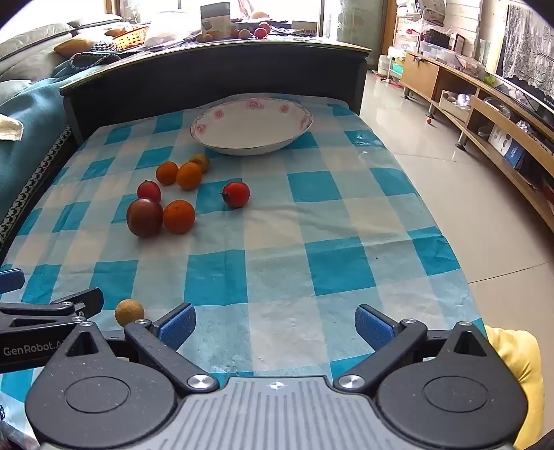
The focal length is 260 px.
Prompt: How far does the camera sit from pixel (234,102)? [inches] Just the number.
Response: 15.7

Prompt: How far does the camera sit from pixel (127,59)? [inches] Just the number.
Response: 18.7

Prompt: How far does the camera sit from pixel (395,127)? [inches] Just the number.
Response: 44.3

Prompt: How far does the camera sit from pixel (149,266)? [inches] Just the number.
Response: 9.0

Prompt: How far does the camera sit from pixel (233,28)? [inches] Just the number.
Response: 21.7

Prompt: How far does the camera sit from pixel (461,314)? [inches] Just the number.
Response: 7.3

